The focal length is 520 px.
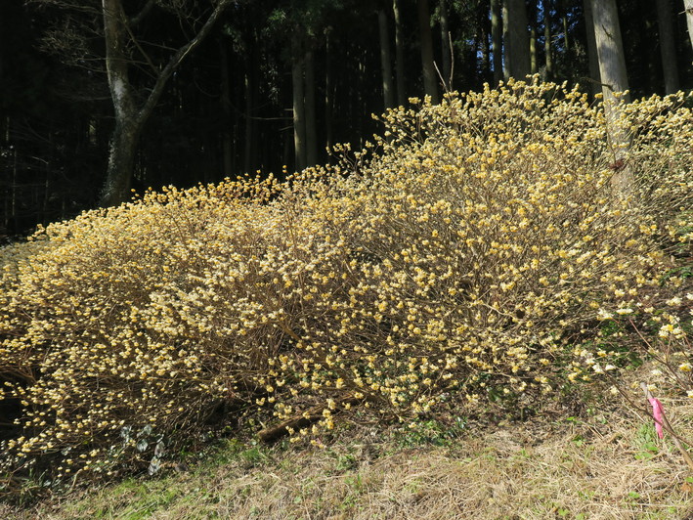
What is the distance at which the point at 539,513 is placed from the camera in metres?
2.24

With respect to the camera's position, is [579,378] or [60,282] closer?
[579,378]

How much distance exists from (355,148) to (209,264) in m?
12.9

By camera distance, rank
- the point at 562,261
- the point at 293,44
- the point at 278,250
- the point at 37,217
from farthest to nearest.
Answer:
the point at 37,217 → the point at 293,44 → the point at 278,250 → the point at 562,261

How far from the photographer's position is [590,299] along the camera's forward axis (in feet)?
10.7

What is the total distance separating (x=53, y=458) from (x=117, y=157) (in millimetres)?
6725

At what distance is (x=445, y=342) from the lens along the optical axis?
3217 millimetres

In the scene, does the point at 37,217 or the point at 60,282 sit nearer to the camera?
the point at 60,282

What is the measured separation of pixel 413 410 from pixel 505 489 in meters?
0.71

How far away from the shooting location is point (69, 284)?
441 cm

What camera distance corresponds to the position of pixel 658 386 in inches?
107

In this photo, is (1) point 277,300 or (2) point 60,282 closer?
(1) point 277,300

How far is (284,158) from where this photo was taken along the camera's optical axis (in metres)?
17.5

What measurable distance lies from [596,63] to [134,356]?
319 inches

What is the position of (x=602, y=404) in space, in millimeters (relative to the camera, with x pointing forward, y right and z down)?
(2795, 1390, 782)

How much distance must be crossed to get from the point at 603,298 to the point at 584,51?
599 inches

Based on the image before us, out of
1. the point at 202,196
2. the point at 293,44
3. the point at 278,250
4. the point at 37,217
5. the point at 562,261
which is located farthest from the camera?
the point at 37,217

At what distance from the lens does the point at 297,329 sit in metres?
3.83

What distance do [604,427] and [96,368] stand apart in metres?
3.54

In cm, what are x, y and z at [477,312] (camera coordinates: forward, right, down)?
(319, 81, 32)

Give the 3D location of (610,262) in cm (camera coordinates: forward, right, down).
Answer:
(290, 148, 1)

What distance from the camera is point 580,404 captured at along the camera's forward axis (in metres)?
2.88

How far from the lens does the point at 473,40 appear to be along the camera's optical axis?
704 inches
